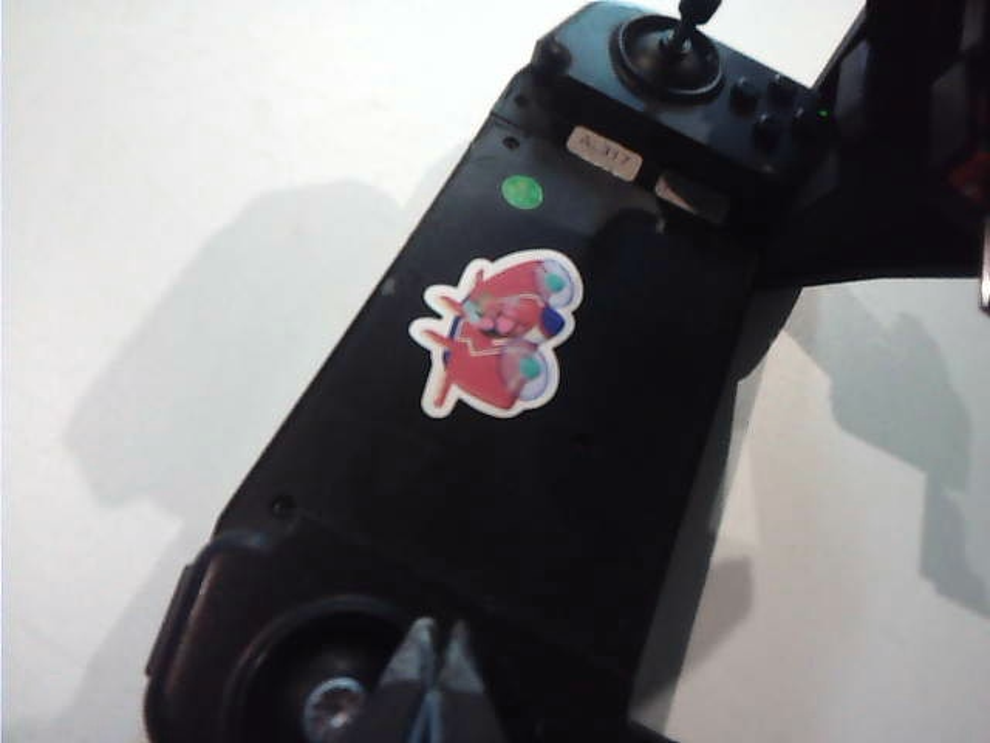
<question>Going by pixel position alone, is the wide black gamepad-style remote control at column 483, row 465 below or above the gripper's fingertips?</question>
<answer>Above</answer>
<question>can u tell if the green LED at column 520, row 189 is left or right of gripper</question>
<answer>Right</answer>
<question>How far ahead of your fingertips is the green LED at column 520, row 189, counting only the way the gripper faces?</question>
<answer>Roughly 105 mm</answer>
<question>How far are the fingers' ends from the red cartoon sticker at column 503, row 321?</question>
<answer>Roughly 75 mm</answer>
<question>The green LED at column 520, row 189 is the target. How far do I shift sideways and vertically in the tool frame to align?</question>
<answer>Right: 11 mm, up: 36 mm</answer>
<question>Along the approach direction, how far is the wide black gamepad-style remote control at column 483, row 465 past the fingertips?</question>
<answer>Roughly 43 mm</answer>
